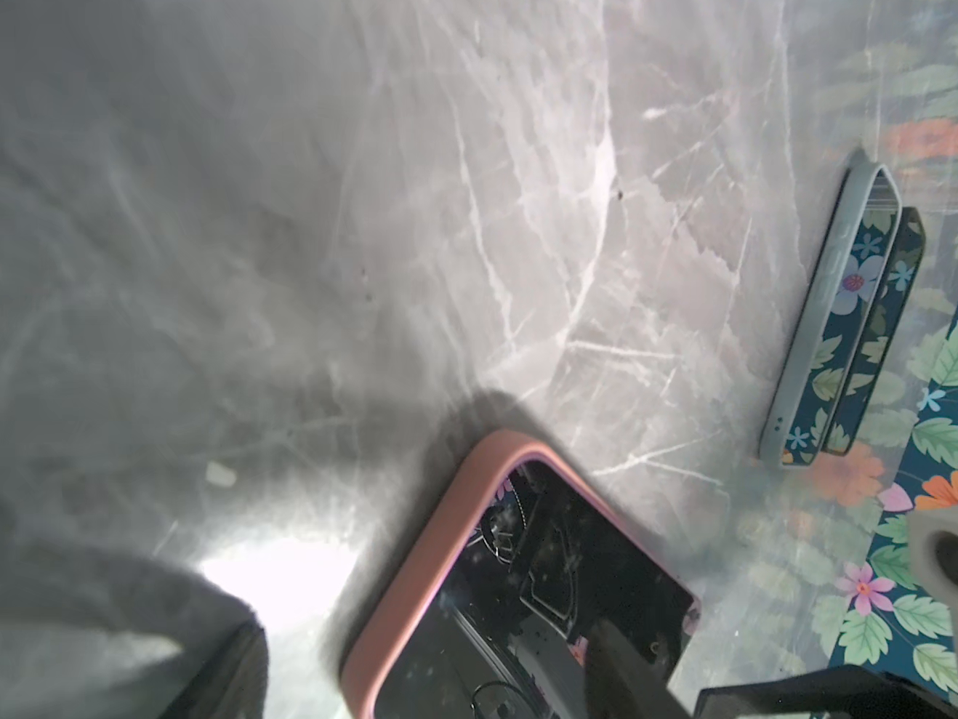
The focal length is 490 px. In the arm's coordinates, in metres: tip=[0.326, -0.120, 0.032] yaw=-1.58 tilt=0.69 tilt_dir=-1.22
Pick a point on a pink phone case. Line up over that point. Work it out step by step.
Pink phone case: at (440, 558)
Going straight down, the gripper lands at: (373, 601)
Gap right in the image ≈ 0.013 m
Gap up in the image ≈ 0.008 m
Image right, in the arm's axes = (cos(yaw), sin(yaw)) = (cos(-1.58), sin(-1.58)) = (-0.009, -1.000)
Image up, in the arm's axes = (-sin(yaw), cos(yaw)) = (1.000, -0.009)
Move = gap right · image right + gap up · image up = 0.013 · (-0.009, -1.000) + 0.008 · (1.000, -0.009) = (0.008, -0.013) m
Goal = tip + move = (0.326, -0.120) + (0.008, -0.013) = (0.334, -0.133) m
Length of the move = √(0.008² + (-0.013)²) = 0.015 m
Lined up to begin with (within 0.02 m)? 0.015 < 0.02, so yes
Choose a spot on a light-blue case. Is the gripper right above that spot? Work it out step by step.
Light-blue case: at (832, 311)
Going straight down, the gripper lands at: (373, 601)
Gap right in the image ≈ 0.264 m
Gap up in the image ≈ 0.043 m
Image right, in the arm's axes = (cos(yaw), sin(yaw)) = (cos(-1.58), sin(-1.58)) = (-0.009, -1.000)
Image up, in the arm's axes = (-sin(yaw), cos(yaw)) = (1.000, -0.009)
Move = gap right · image right + gap up · image up = 0.264 · (-0.009, -1.000) + 0.043 · (1.000, -0.009) = (0.041, -0.264) m
Goal = tip + move = (0.326, -0.120) + (0.041, -0.264) = (0.367, -0.384) m
Length of the move = √(0.041² + (-0.264)²) = 0.267 m
Lined up (within 0.02 m)? 0.267 ≥ 0.02, so no
